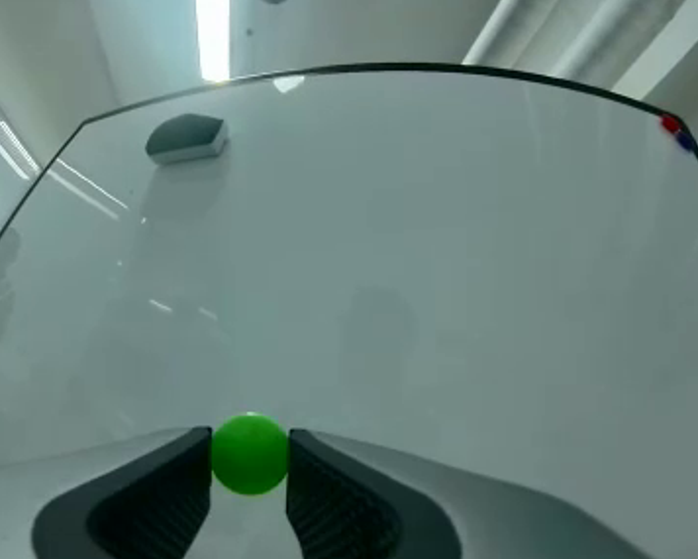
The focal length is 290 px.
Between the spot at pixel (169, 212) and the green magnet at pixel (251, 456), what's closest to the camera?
green magnet at pixel (251, 456)

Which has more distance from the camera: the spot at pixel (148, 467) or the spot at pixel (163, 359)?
spot at pixel (163, 359)

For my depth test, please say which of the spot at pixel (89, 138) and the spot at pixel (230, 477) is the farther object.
spot at pixel (89, 138)

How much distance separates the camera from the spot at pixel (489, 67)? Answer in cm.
38.1

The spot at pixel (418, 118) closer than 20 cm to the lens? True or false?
false

